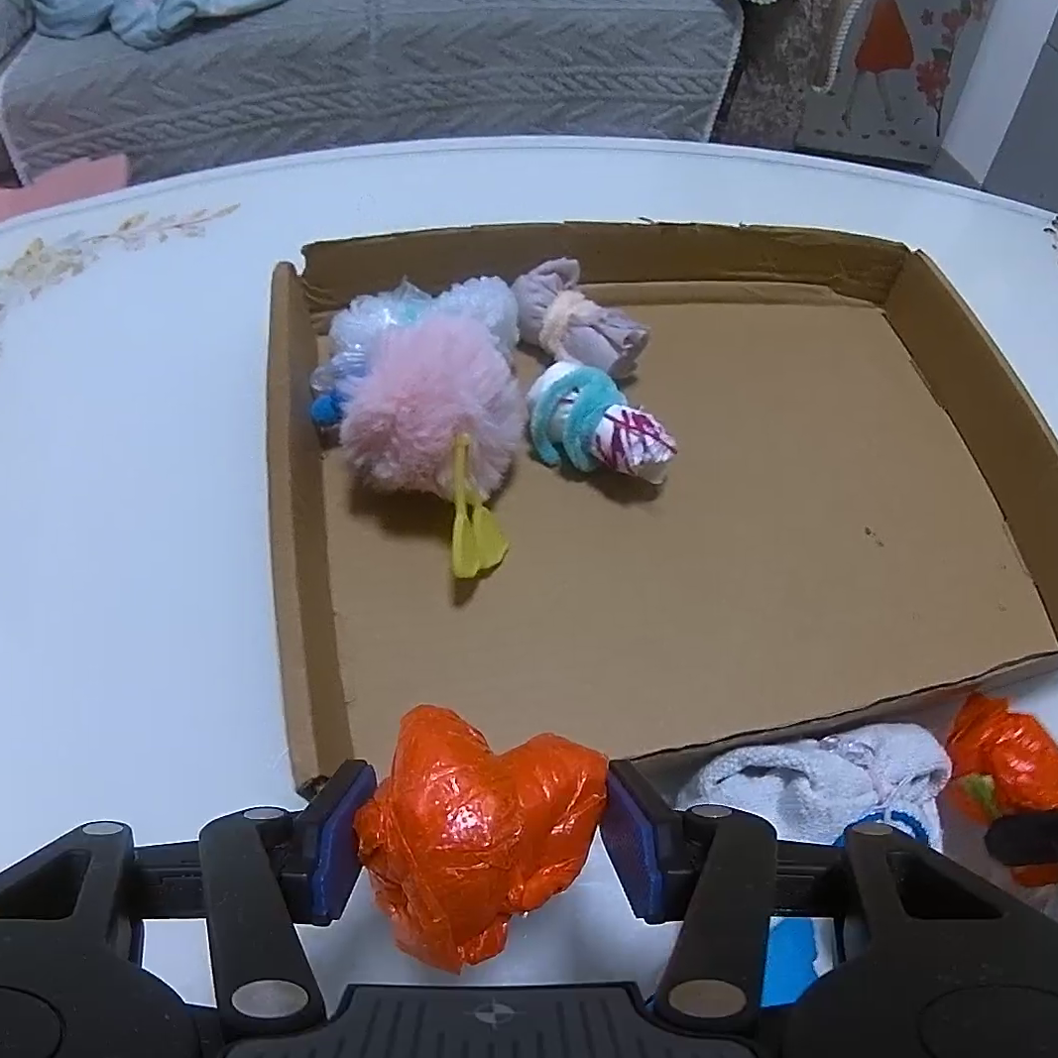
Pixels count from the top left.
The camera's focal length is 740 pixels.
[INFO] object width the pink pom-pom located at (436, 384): 2.4 inches
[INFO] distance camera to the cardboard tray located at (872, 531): 11.1 inches
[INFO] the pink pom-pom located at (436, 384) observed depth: 8.9 inches
